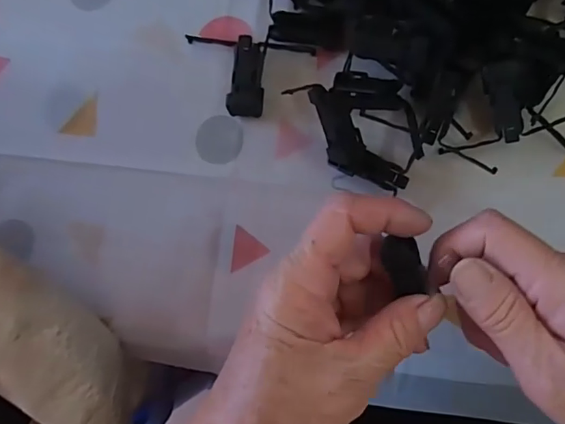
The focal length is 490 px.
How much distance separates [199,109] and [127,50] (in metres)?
0.07

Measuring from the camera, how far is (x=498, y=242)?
0.20m

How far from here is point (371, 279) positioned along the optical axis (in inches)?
9.43

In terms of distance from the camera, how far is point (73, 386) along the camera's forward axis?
11.95 inches

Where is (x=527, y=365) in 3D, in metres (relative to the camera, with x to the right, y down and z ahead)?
(0.097, 0.061, 0.182)

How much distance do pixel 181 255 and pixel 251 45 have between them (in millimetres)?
140

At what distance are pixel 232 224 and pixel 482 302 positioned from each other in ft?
0.57

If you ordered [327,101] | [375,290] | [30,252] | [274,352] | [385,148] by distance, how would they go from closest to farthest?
[274,352] < [375,290] < [327,101] < [385,148] < [30,252]

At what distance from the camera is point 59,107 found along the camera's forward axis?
1.175ft

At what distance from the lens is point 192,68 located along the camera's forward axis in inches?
13.36

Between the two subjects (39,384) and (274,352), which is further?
(39,384)

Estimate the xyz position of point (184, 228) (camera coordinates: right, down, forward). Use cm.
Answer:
(-5.9, 1.1, 32.9)

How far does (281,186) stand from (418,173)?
0.09 metres

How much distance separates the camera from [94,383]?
12.14 inches

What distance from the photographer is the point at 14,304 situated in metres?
0.28

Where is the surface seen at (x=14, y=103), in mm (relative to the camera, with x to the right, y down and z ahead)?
(-175, -72, 364)

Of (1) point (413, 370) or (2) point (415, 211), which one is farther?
(1) point (413, 370)

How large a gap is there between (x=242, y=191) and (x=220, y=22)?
114 millimetres

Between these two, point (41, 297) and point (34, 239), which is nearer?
point (41, 297)

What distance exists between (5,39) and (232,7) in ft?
0.52

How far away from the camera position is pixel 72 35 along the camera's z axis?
361 mm

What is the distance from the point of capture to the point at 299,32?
32.4 cm

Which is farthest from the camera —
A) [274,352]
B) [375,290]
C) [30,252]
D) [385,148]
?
[30,252]
